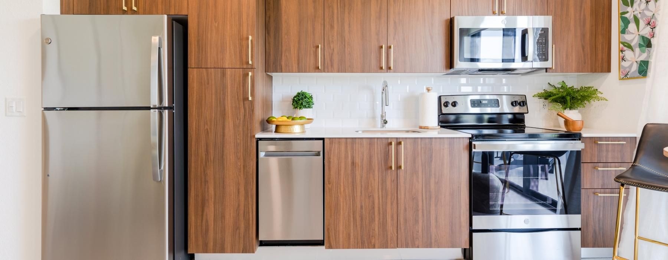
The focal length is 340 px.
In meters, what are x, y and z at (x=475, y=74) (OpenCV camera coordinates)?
(1.15, -0.45, 2.76)

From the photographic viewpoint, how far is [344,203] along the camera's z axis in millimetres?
2197

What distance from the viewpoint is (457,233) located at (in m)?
2.21

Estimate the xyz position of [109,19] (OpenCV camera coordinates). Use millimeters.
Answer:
(-1275, -629, 1927)

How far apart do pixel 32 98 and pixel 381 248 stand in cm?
233

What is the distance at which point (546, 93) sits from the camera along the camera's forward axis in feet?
8.93

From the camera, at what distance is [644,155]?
1.74m

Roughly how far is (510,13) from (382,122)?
1240 mm

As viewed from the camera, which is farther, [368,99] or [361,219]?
[368,99]

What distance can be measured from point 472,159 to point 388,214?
644 mm

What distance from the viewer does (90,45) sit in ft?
6.34

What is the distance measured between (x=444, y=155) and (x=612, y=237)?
1257 mm

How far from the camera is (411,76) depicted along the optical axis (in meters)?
2.80

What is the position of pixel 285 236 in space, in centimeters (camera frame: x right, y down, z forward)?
(-32, 69, 219)

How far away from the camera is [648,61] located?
2.26 m

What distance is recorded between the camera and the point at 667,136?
5.68 feet

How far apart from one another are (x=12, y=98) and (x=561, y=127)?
3760mm

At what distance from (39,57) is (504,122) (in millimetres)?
3276

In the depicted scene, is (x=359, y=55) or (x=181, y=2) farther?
(x=359, y=55)

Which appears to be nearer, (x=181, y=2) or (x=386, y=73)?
(x=181, y=2)

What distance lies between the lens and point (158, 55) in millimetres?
1922
